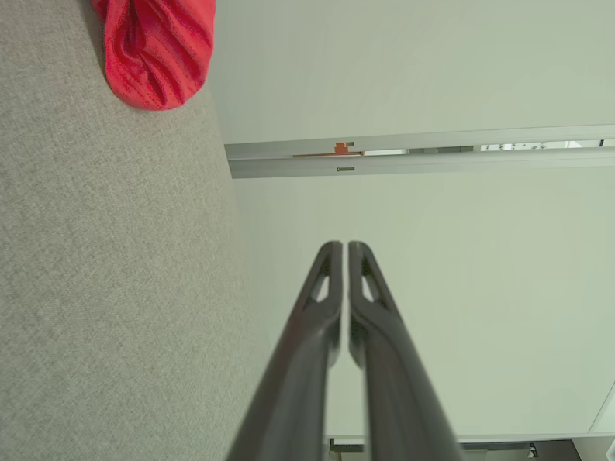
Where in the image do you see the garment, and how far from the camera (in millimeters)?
(159, 32), 222 millimeters

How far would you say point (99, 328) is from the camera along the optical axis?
211 mm

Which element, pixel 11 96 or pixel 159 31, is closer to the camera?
pixel 11 96

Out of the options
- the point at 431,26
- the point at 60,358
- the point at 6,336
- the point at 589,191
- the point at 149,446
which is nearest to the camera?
the point at 6,336

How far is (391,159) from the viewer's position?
0.734 meters

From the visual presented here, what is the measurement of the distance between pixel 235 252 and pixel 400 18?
1.546ft

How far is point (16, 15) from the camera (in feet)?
0.548

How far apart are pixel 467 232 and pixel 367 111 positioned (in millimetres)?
342

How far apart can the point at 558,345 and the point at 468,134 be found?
25.75 inches

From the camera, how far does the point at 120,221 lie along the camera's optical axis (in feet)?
0.756

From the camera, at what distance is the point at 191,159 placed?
1.068 ft

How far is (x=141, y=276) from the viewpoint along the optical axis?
0.814 feet

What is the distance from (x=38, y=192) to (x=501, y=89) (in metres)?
0.695

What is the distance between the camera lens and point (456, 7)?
1.926ft

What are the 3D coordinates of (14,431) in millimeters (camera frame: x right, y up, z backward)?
(-124, -85, -162)

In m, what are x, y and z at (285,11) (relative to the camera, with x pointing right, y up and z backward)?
(-0.036, 0.357, -0.619)

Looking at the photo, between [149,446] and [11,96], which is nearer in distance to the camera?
[11,96]

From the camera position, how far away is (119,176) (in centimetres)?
23.1
